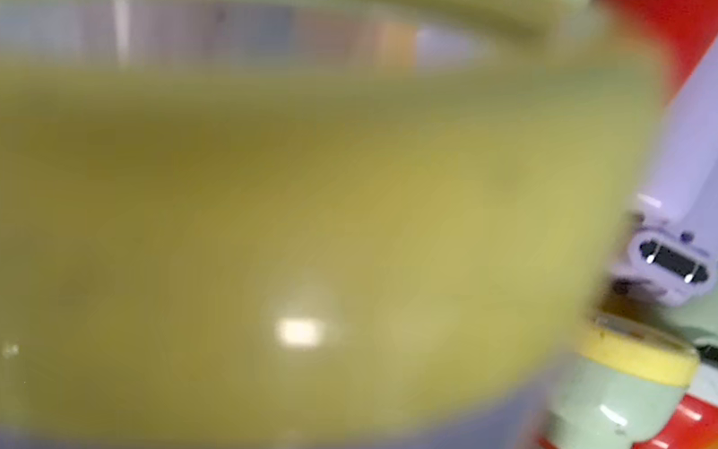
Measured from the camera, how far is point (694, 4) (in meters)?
0.200

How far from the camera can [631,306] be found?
260 mm

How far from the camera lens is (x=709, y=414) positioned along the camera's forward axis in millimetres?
269

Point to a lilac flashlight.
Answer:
[177,279]

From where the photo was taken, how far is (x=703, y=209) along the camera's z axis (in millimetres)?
242
